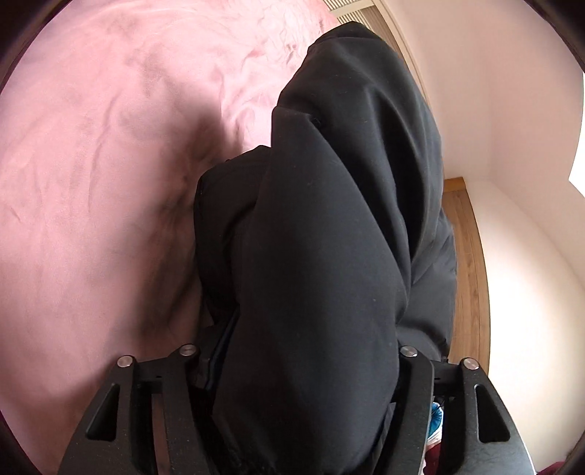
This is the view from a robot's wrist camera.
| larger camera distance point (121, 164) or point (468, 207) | Point (468, 207) |
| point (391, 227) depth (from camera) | 8 centimeters |
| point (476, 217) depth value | 127 centimeters |
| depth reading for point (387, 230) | 8 centimeters |
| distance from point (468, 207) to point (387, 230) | 180 centimeters |
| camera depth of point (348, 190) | 7 centimeters |
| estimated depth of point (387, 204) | 8 centimeters |
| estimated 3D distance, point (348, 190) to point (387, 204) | 2 centimeters |
